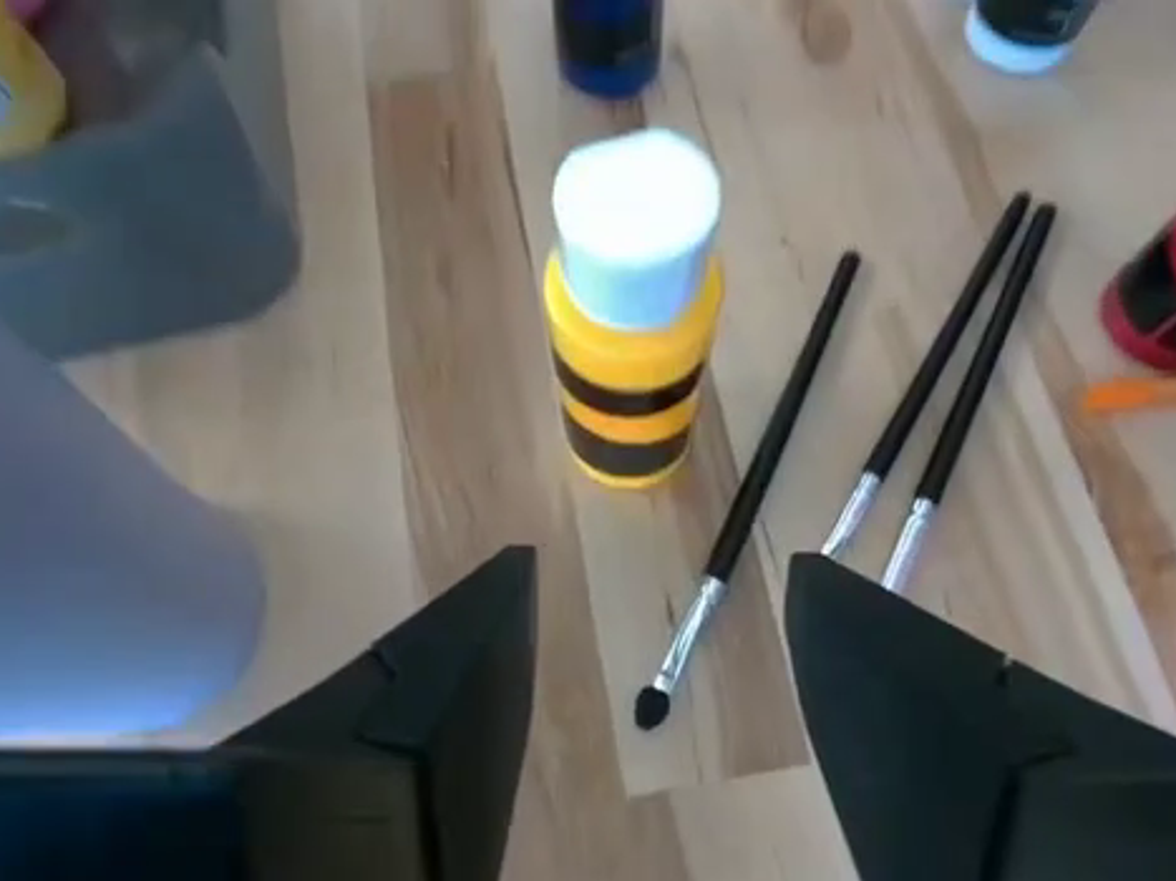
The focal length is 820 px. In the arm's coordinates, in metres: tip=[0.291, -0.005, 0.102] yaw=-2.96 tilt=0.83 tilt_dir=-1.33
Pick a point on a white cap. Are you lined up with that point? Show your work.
White cap: at (635, 315)
Where the gripper would land, going straight down: (665, 721)
Offset right in the image ≈ -0.004 m
Offset up in the image ≈ 0.053 m
Image right, in the arm's axes = (cos(yaw), sin(yaw)) = (cos(-2.96), sin(-2.96)) = (-0.984, -0.181)
Image up, in the arm's axes = (-sin(yaw), cos(yaw)) = (0.181, -0.984)
Move = offset right × image right + offset up × image up = -0.004 × (-0.984, -0.181) + 0.053 × (0.181, -0.984) = (0.014, -0.051) m
New position = tip + move = (0.291, -0.005) + (0.014, -0.051) = (0.305, -0.056) m
Distance to move = √(0.014² + (-0.051)²) = 0.053 m
Lined up (within 0.02 m)? 0.053 ≥ 0.02, so no
